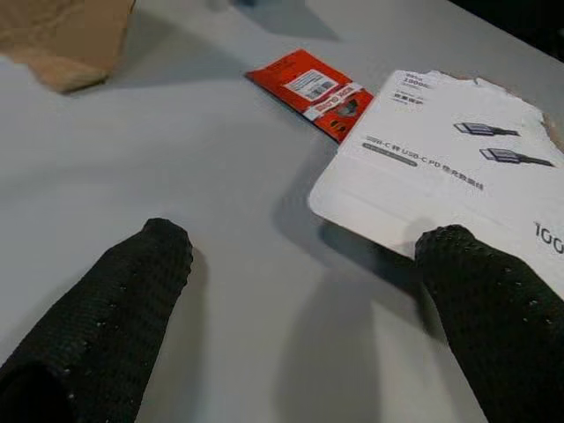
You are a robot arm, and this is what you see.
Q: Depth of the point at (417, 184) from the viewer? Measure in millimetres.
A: 119 millimetres
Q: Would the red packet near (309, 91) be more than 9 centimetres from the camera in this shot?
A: Yep
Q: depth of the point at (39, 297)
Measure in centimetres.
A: 8 centimetres
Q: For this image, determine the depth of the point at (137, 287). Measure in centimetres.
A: 7 centimetres
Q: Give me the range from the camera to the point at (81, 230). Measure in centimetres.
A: 10 centimetres
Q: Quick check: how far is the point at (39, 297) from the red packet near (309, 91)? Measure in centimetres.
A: 15 centimetres
